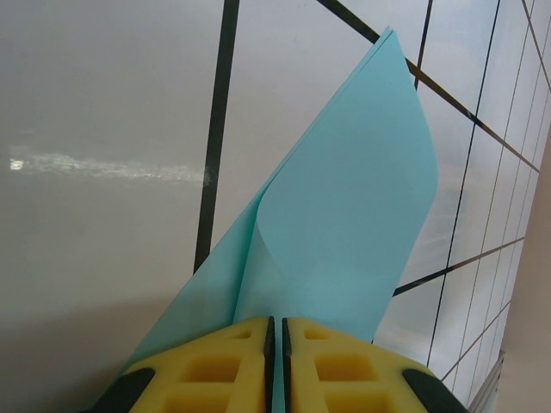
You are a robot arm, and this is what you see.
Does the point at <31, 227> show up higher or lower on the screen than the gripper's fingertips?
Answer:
Higher
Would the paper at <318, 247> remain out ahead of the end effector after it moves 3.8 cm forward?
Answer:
No
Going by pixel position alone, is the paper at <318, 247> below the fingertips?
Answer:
No
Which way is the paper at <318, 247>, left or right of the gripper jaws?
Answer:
Right
